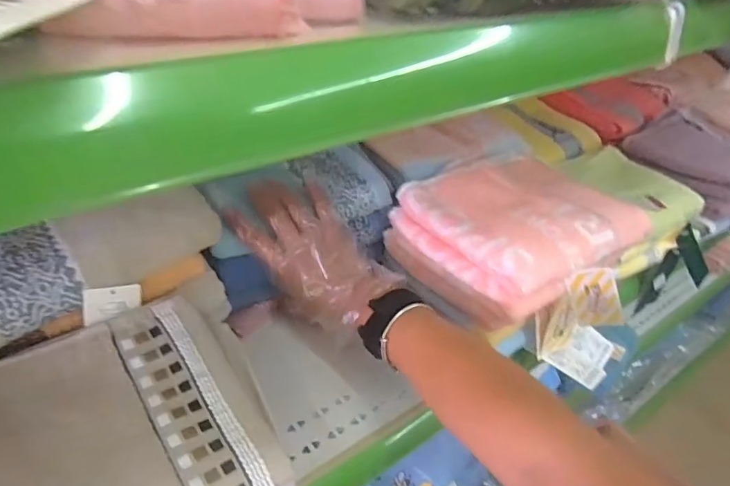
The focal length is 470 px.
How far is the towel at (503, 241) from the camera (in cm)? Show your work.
Edge pixels: (385, 237), (648, 235)
Real span ≈ 26.6 cm
Span in pixels = sqrt((648 - 385)^2 + (237 - 235)^2) = 263 px
Distance = focal length * real span / span in pixels = 470 * 26.6 / 263 = 47.5 cm
